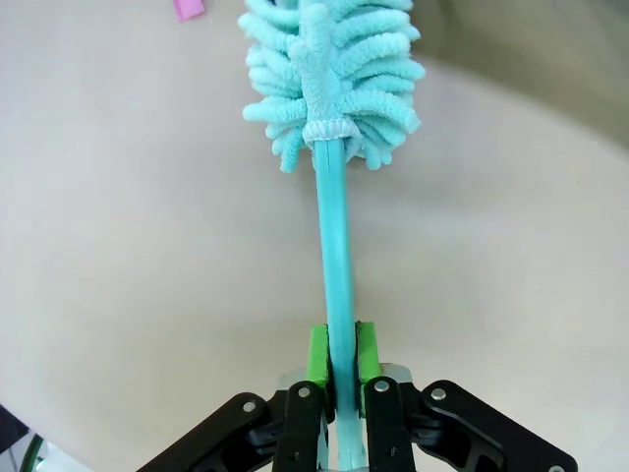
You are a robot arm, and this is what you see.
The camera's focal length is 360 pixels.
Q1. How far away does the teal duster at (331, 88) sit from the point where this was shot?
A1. I'd estimate 11.8 centimetres.

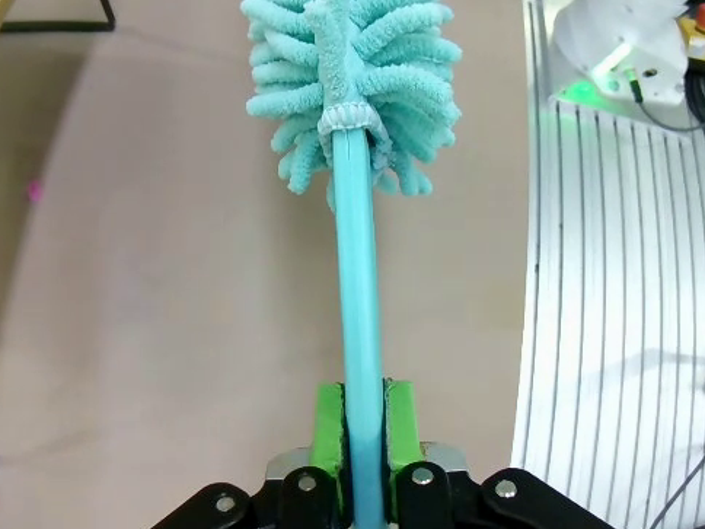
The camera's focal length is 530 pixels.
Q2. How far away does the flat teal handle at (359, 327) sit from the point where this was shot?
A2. I'd estimate 12.9 centimetres.

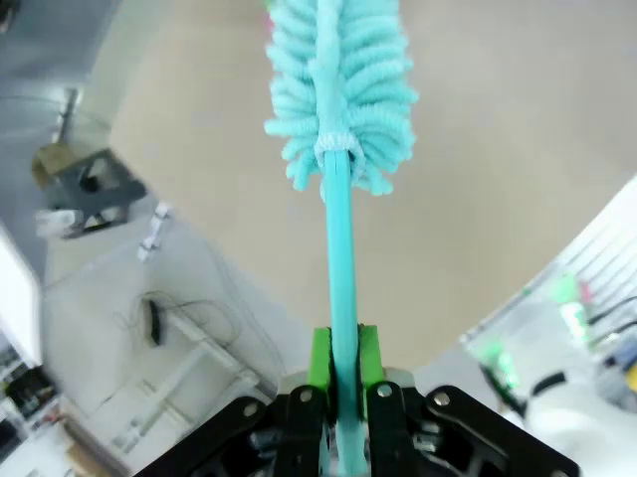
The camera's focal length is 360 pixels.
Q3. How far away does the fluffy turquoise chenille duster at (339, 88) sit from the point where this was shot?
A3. I'd estimate 12.2 centimetres.

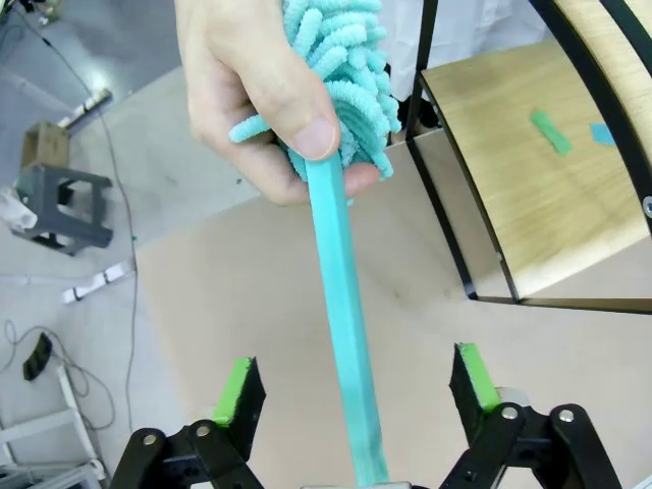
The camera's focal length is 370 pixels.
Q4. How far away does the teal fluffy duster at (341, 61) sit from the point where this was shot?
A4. I'd estimate 13.3 centimetres.

